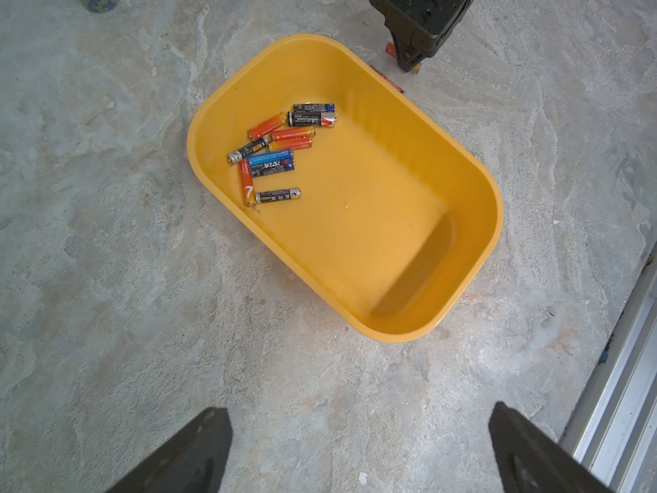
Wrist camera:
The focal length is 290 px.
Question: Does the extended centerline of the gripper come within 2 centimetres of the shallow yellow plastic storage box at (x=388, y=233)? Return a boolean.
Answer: false

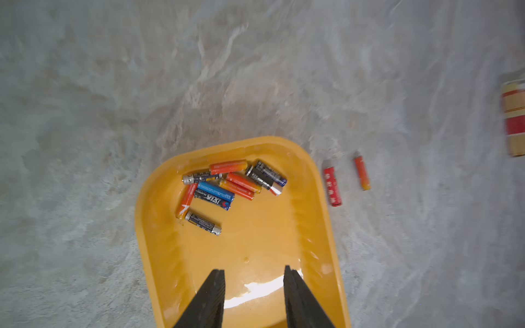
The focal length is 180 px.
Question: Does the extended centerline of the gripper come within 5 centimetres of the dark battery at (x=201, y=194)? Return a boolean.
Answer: false

